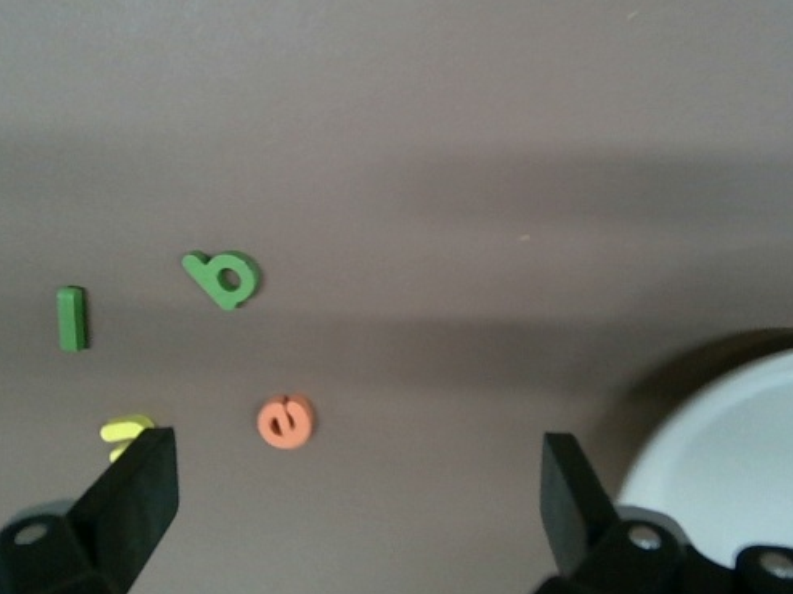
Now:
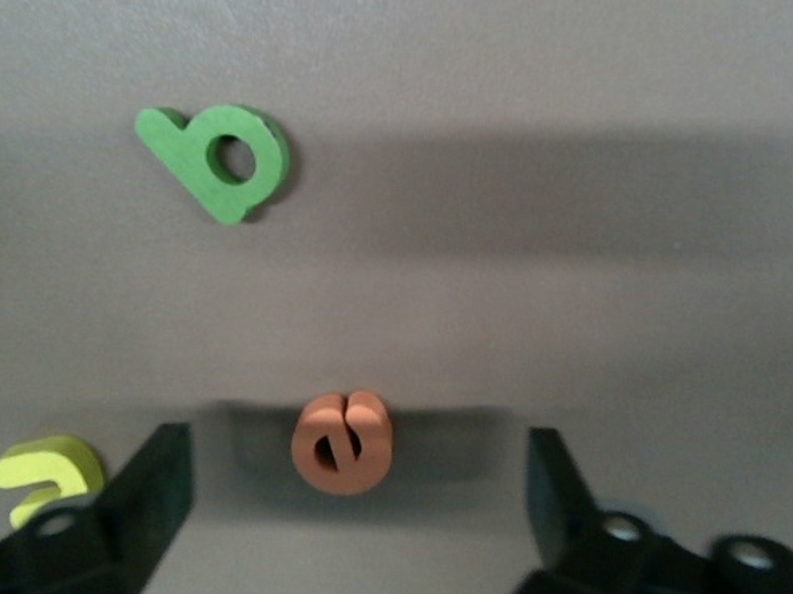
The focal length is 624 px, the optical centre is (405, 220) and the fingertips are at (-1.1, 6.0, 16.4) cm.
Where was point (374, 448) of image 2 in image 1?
[301, 424]
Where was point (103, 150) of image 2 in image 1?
[165, 270]
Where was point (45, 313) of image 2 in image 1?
[132, 350]
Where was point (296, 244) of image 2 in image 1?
[261, 319]
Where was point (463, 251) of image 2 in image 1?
[346, 322]
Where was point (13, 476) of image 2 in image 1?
[112, 434]
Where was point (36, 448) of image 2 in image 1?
[125, 420]
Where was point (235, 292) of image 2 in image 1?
[230, 342]
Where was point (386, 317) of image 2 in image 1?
[308, 354]
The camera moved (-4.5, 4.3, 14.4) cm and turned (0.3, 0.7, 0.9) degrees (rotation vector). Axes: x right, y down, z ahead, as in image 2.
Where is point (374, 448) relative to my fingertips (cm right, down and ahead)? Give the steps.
In image 1: (301, 424)
Lens distortion: small
With the camera's turn undone = (301, 424) rotated by (-0.3, -0.7, -0.9) degrees = (296, 430)
Parallax in x = 296 - 374 = -78 px
Pixels from centre = 296 - 405 = -109 px
Depth = (focal length * move right - pixels from centre * move ahead) / parallax = (624 * (-4.5) - (-109) * 14.4) / (-78) = (-2808 - (-1569.6)) / (-78) = -1238.4 / (-78) = 15.9 cm
Right of the camera = (x - centre x) * depth / focal length = (374 - 405) * 15.9 / 624 = -0.8 cm
Down from the camera = (y - centre y) * depth / focal length = (448 - 220) * 15.9 / 624 = 5.8 cm
Offset = (right, down, depth) - fingertips = (-0.8, 5.8, 15.9) - (-1.1, 6.0, 16.4) = (0.3, -0.2, -0.5) cm
Would closing now pinch that exact spot? yes
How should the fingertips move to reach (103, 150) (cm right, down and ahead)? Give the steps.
In image 1: (165, 270)
Lens distortion: small
With the camera's turn undone = (165, 270) rotated by (-0.3, -0.7, -0.9) degrees = (157, 277)
Parallax in y = 277 - 150 = 127 px
Pixels from centre = 277 - 220 = 57 px
Depth = (focal length * move down - pixels from centre * move ahead) / parallax = (624 * 4.3 - 57 * 14.4) / 127 = (2683.2 - 820.8) / 127 = 1862.4 / 127 = 14.7 cm
Right of the camera = (x - centre x) * depth / focal length = (103 - 405) * 14.7 / 624 = -7.1 cm
Down from the camera = (y - centre y) * depth / focal length = (150 - 220) * 14.7 / 624 = -1.6 cm
Offset = (right, down, depth) - fingertips = (-7.1, -1.6, 14.7) - (-1.1, 6.0, 16.4) = (-6.0, -7.6, -1.7) cm
Would closing now pinch that exact spot? no
